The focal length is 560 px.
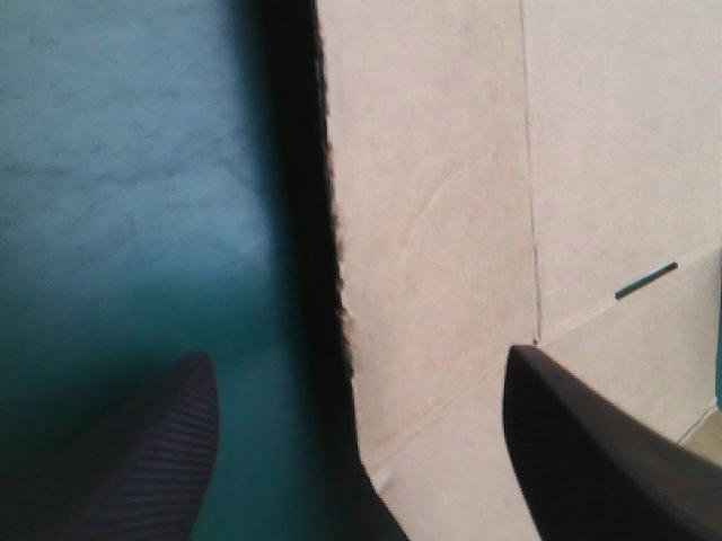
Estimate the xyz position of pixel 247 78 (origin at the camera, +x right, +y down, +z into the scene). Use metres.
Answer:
(-0.028, -0.042, 0.143)

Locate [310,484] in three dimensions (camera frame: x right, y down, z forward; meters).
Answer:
(-0.014, 0.071, 0.165)

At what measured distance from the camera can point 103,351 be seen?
4.96 inches

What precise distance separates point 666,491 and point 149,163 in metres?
0.115

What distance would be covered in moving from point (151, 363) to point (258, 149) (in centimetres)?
5.9

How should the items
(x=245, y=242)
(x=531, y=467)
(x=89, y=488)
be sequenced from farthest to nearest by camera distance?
(x=245, y=242), (x=531, y=467), (x=89, y=488)

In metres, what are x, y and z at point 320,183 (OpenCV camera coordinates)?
(-0.010, -0.017, 0.159)

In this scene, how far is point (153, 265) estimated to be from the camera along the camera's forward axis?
0.132m

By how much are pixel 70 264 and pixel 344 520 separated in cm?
11.3

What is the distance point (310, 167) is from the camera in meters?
0.157

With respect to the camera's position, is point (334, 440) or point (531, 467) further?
point (334, 440)

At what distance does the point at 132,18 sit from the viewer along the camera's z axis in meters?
0.125

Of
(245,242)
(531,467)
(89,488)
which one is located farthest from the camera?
(245,242)

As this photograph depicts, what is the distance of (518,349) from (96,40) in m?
0.111

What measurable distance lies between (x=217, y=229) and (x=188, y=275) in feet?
0.044

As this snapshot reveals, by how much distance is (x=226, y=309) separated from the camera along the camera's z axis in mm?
144

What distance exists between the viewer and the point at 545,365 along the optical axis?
0.106 m

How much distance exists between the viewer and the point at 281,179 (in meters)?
0.151

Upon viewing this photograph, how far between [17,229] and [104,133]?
27mm

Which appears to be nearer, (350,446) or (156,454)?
(156,454)

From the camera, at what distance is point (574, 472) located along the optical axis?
87 millimetres

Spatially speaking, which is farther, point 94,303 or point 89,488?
point 94,303

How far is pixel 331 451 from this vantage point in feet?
0.553
